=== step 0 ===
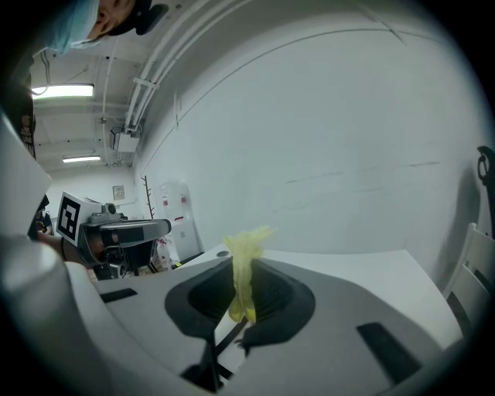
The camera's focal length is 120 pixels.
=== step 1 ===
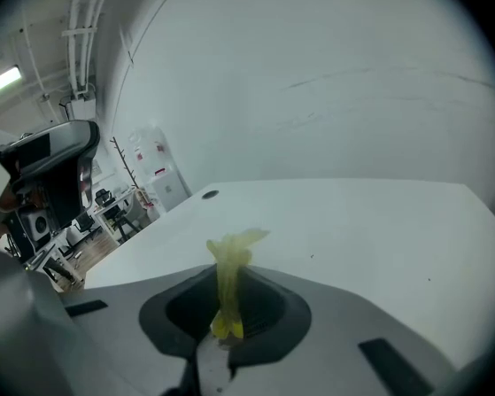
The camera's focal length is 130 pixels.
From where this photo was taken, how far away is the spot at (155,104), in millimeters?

Close to 862 millimetres.

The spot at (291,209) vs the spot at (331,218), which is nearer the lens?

It's the spot at (331,218).

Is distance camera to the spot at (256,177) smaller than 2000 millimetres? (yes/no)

Yes

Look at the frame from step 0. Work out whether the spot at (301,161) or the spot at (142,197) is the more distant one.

The more distant is the spot at (142,197).

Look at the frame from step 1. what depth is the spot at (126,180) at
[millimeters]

Roughly 2993 millimetres.

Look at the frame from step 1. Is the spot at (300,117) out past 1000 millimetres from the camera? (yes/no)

No

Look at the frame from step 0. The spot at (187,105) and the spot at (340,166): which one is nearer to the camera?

The spot at (340,166) is closer.

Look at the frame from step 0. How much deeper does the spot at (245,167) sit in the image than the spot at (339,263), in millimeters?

The spot at (245,167) sits 525 millimetres further back.

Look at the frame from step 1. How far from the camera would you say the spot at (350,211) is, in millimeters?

Around 216 millimetres.

